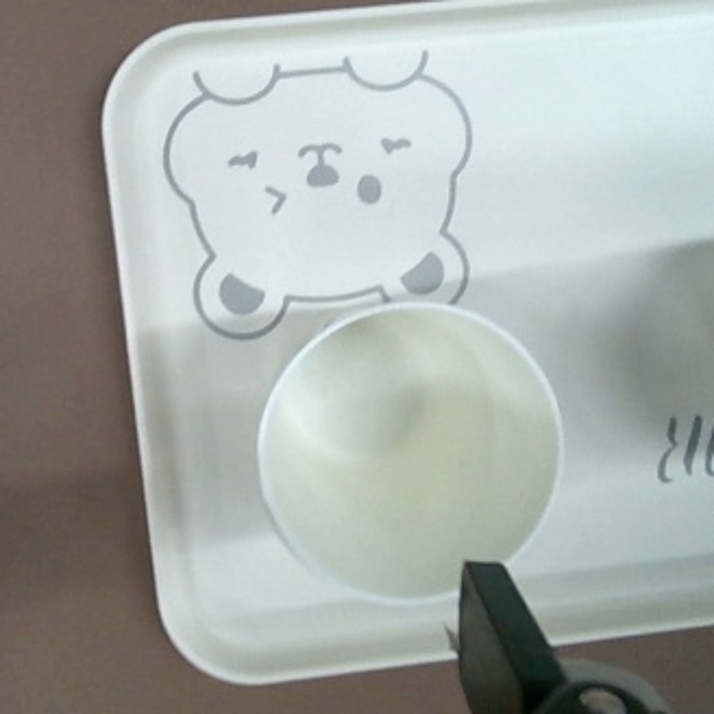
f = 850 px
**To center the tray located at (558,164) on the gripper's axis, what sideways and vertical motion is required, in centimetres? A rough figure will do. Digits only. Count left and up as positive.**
-11, 9

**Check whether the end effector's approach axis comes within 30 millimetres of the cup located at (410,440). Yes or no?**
no

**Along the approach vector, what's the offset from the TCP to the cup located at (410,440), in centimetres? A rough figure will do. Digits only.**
12

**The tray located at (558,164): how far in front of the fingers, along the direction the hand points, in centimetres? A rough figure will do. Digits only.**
13

